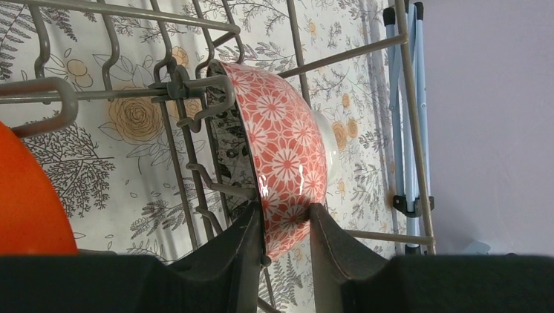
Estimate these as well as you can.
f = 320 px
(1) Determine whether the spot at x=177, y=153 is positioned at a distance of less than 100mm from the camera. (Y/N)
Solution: N
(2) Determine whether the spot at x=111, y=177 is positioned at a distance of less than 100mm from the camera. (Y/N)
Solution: N
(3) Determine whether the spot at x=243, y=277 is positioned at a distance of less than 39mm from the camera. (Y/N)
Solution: N
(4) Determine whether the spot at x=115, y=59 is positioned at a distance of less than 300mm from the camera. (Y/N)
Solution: Y
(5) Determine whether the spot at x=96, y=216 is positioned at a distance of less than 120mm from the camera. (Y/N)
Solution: N
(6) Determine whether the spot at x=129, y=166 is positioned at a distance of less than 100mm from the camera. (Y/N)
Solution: N
